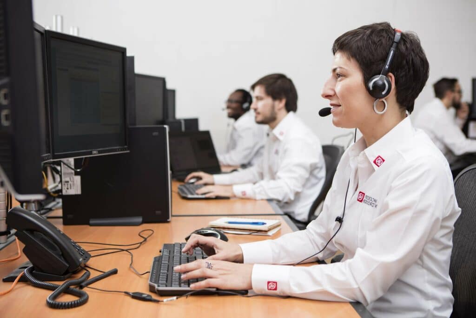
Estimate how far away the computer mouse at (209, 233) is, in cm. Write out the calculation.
Edge pixels: (185, 238), (228, 239)
Real size ≈ 12.5 cm
Apparent size = √((228 - 185)² + (239 - 238)²) = 43 px
Focal length ≈ 430 px
Distance from the camera = focal length · real size / apparent size = 430 · 12.5 / 43 = 125.0 cm
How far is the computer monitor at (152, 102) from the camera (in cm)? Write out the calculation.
Edge pixels: (150, 75), (151, 125)
Real size ≈ 29.3 cm
Apparent size = √((151 - 150)² + (125 - 75)²) = 50 px
Distance from the camera = focal length · real size / apparent size = 430 · 29.3 / 50 = 252.0 cm
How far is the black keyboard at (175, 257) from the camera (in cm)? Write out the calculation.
Edge pixels: (153, 292), (246, 291)
Real size ≈ 21.4 cm
Apparent size = √((246 - 153)² + (292 - 291)²) = 93 px
Distance from the camera = focal length · real size / apparent size = 430 · 21.4 / 93 = 98.9 cm
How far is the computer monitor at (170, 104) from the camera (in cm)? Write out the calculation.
Edge pixels: (171, 88), (171, 120)
Real size ≈ 27.2 cm
Apparent size = 120 - 88 = 32 px
Distance from the camera = focal length · real size / apparent size = 430 · 27.2 / 32 = 365.5 cm
